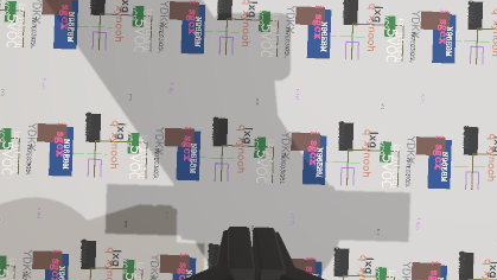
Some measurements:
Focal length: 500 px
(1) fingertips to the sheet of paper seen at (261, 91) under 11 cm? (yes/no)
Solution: Yes.
